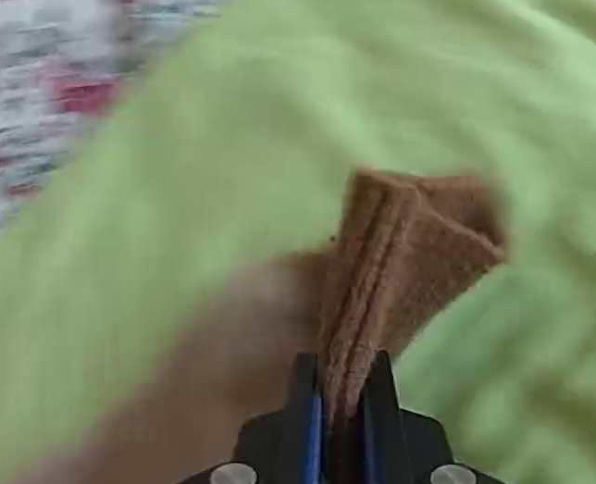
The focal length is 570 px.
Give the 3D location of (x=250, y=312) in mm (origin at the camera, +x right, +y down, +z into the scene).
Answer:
(-16, 24, 192)

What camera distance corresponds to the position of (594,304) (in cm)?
13.7

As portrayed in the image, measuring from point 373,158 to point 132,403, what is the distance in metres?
0.126

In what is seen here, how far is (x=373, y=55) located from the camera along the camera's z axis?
225 mm

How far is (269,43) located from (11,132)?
170mm

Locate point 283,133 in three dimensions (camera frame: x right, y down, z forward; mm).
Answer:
(-6, -44, 229)

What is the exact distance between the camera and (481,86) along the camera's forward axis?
18.9 cm

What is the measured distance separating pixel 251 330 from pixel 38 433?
0.120m

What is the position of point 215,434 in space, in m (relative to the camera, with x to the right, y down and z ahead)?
(-0.027, 0.062, 0.175)

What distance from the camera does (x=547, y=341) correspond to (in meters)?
0.139

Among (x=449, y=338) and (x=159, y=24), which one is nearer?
(x=449, y=338)

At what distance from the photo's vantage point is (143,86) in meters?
0.318

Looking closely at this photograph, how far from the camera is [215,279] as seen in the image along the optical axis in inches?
8.25

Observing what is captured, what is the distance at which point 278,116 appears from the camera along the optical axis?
237mm

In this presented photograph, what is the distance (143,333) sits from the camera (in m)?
0.216

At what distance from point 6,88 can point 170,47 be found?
0.342ft

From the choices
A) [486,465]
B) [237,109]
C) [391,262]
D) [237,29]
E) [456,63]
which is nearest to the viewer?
[391,262]

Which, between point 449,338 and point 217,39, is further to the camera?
point 217,39

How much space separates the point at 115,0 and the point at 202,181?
14.3 cm

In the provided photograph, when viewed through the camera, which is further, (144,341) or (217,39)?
(217,39)

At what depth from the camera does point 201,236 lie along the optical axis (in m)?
0.225

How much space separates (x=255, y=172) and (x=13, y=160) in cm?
18.8

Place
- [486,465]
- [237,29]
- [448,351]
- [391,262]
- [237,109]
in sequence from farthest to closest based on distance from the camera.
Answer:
1. [237,29]
2. [237,109]
3. [448,351]
4. [486,465]
5. [391,262]
